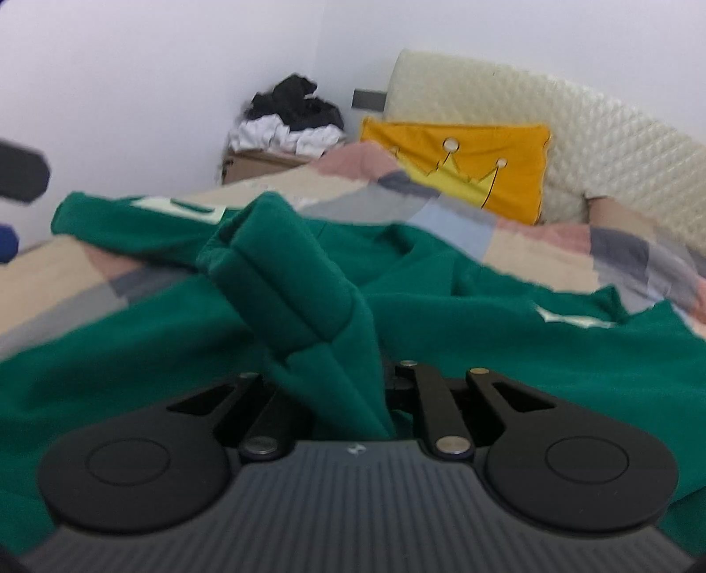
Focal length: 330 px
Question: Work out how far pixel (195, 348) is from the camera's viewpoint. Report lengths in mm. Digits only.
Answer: 193

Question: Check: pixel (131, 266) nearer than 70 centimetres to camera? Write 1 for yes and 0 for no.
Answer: 1

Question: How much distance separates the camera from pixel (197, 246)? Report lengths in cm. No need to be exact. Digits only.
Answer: 30

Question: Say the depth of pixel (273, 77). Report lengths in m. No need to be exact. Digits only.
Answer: 1.12

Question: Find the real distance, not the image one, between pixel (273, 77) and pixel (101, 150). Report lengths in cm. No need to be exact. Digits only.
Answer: 73

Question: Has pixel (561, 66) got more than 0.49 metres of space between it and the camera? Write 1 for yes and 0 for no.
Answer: 1

